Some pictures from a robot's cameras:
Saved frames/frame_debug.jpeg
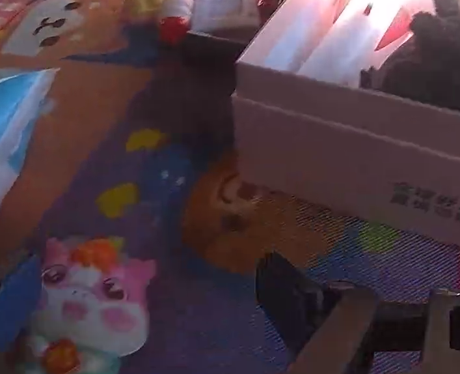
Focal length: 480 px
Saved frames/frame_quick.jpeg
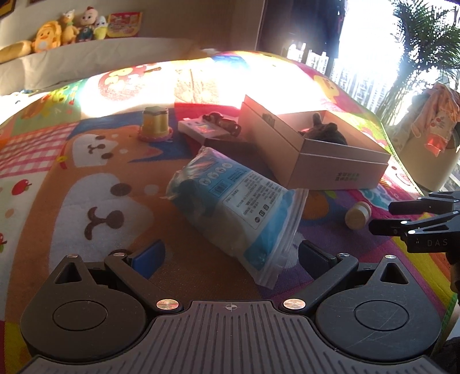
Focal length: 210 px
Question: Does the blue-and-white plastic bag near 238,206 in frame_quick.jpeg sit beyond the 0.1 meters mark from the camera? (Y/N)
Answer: Y.

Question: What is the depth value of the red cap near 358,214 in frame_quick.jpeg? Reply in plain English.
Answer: Estimated at 0.204 meters.

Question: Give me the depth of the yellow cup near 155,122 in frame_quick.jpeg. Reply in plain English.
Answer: Maybe 0.286 meters.

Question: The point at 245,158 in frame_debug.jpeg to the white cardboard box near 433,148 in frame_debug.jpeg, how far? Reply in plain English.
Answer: It's about 0.089 meters.

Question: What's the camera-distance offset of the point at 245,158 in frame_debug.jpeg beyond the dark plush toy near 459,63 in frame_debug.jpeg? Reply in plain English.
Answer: Estimated 0.042 meters.

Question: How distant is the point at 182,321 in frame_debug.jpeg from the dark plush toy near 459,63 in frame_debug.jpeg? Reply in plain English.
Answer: About 0.158 meters, straight-line.

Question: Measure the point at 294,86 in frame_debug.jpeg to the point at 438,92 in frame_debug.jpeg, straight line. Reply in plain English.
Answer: That's roughly 0.060 meters.

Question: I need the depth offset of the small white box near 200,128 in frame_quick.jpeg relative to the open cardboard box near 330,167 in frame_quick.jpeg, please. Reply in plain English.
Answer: 0.073 meters behind.

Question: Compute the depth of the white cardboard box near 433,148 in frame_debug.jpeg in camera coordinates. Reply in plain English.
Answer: 0.173 meters, roughly.

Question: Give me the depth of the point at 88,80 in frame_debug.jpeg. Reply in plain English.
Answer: Depth: 0.321 meters.

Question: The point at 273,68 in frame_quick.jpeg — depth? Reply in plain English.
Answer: About 0.520 meters.

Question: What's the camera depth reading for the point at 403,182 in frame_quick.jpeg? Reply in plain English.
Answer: It's 0.376 meters away.

